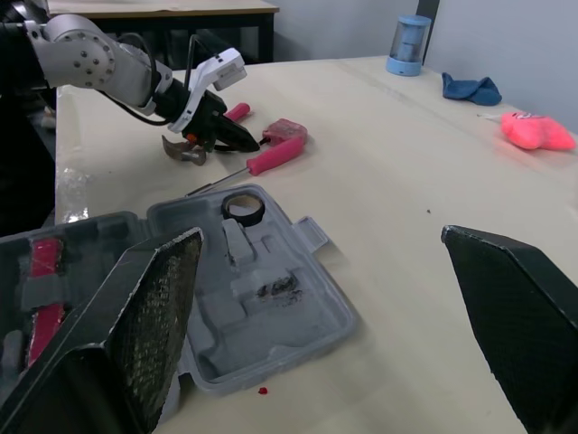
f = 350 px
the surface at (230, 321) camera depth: 26.4 centimeters
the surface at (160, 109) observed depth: 40.3 centimeters
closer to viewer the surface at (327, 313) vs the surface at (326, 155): The surface at (327, 313)
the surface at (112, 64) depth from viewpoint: 34.6 centimeters
